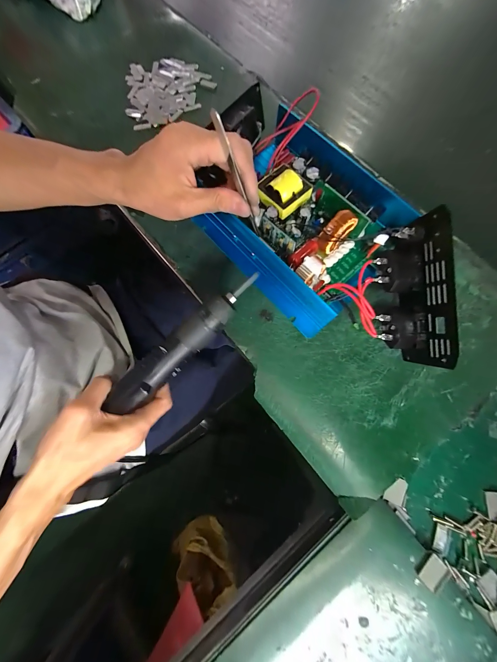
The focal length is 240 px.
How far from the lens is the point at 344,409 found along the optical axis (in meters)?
0.24

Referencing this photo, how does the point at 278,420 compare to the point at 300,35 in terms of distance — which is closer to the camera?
the point at 278,420

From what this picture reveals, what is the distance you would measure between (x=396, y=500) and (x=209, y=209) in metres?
0.32

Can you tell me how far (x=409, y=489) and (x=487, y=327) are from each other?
189 millimetres

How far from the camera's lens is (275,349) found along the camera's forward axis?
257mm

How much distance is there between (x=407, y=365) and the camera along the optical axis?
0.25 metres

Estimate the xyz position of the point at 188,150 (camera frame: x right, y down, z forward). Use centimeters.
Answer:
(-4.7, -14.1, 18.3)

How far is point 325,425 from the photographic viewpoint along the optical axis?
0.23m

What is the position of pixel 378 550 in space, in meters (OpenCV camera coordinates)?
(0.113, 0.190, 0.204)

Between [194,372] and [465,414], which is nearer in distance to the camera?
[465,414]

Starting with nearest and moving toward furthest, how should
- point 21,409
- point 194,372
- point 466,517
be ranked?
point 466,517, point 21,409, point 194,372

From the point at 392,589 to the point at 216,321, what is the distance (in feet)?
0.90

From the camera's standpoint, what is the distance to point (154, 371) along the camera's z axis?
0.24 meters

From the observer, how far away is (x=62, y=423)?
0.691 ft

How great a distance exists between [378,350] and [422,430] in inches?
3.40

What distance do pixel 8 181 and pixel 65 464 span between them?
27.6cm

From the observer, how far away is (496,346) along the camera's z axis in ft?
0.81

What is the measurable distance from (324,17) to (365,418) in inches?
23.47

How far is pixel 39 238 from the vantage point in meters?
0.64

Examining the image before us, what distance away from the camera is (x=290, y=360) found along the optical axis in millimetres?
253

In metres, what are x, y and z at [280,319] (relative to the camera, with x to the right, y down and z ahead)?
(0.036, -0.013, 0.267)

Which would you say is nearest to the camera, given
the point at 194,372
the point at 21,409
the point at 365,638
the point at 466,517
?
the point at 365,638
